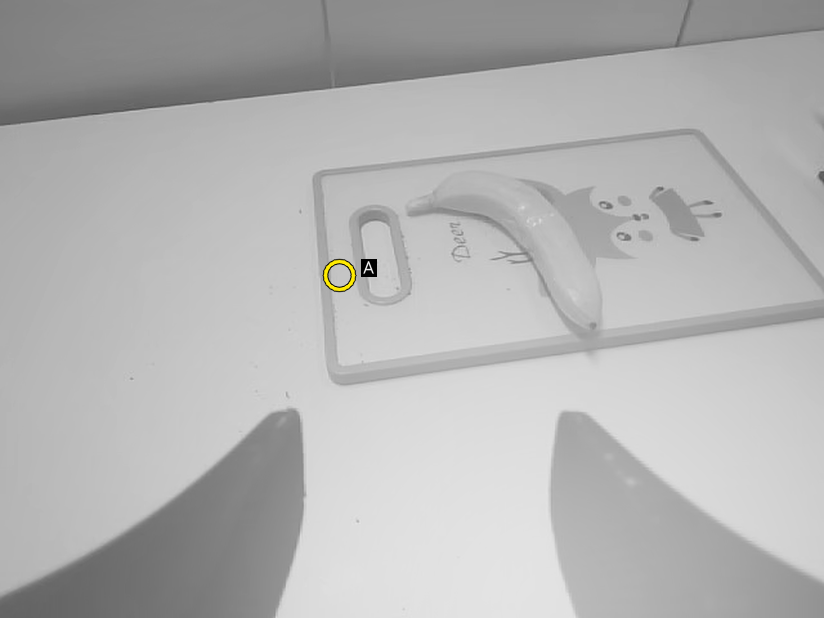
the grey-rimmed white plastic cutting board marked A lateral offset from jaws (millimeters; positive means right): -63
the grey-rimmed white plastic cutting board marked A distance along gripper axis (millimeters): 355
